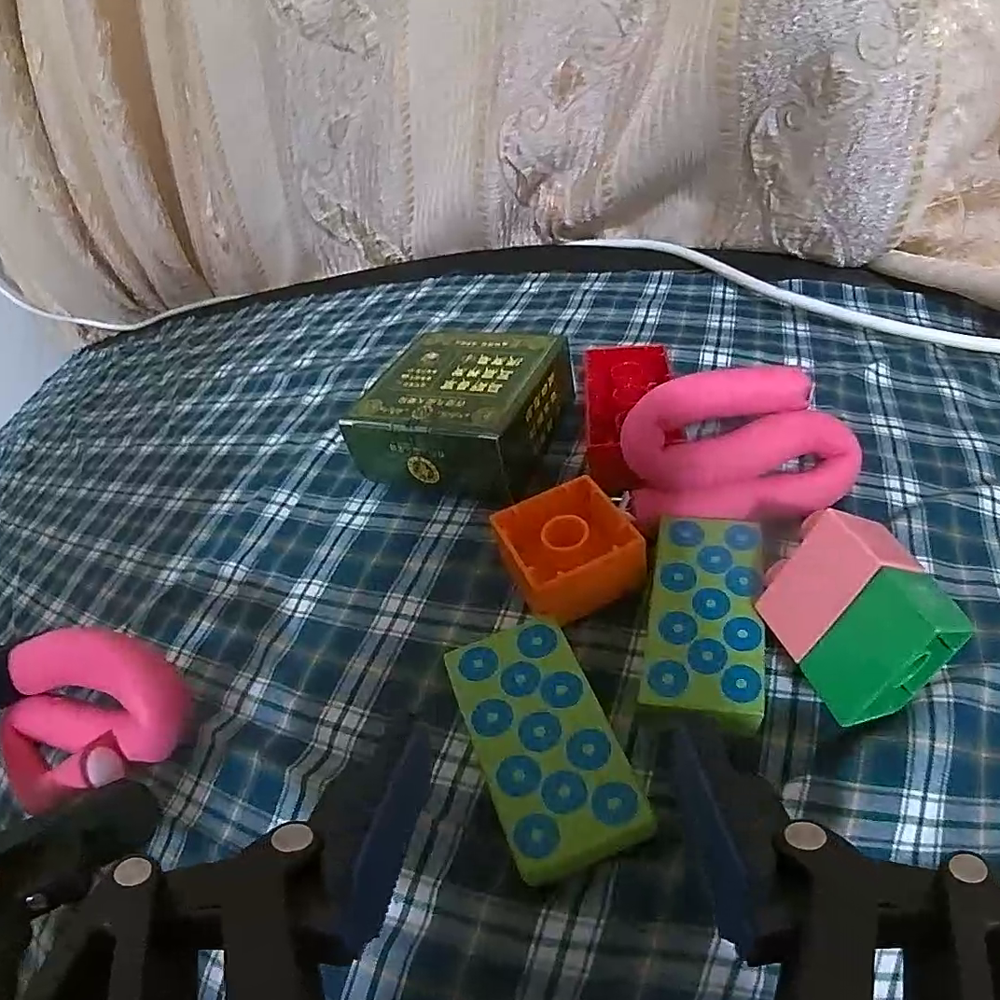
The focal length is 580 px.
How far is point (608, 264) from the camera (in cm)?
32.2
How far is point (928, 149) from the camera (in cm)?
17.6
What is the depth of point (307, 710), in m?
0.152
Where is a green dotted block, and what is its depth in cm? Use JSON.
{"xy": [549, 760], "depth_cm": 11.9}
